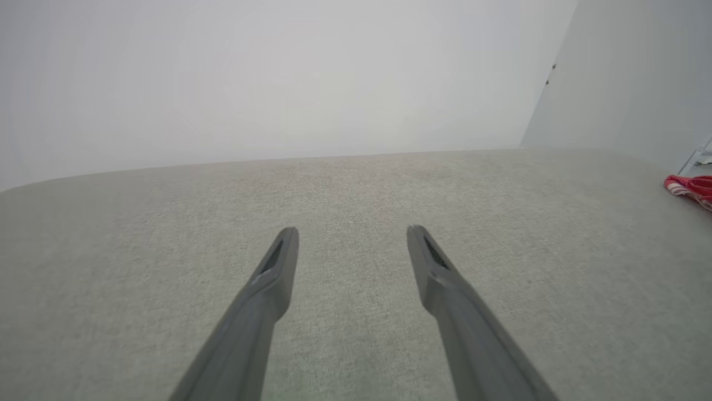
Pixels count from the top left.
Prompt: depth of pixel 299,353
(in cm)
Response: 16.0

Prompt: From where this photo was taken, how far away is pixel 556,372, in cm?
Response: 16.1

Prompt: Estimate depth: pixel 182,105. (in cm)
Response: 47.5

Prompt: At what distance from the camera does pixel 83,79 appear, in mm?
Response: 414

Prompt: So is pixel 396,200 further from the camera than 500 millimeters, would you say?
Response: No.

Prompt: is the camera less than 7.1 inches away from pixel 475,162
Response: No.

